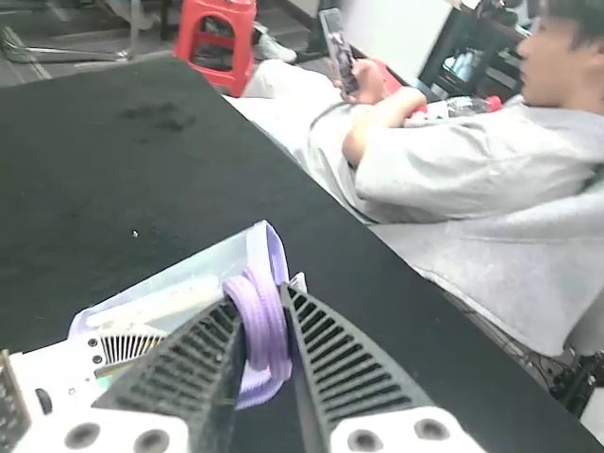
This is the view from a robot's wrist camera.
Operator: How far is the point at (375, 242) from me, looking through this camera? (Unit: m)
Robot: 0.564 m
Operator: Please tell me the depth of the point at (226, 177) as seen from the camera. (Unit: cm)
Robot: 58.2 cm
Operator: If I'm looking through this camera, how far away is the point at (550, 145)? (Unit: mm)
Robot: 563 mm
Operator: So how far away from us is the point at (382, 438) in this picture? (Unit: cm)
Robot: 7.3 cm
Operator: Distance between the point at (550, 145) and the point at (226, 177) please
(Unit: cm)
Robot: 43.0 cm
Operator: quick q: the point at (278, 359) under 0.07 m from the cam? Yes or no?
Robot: no
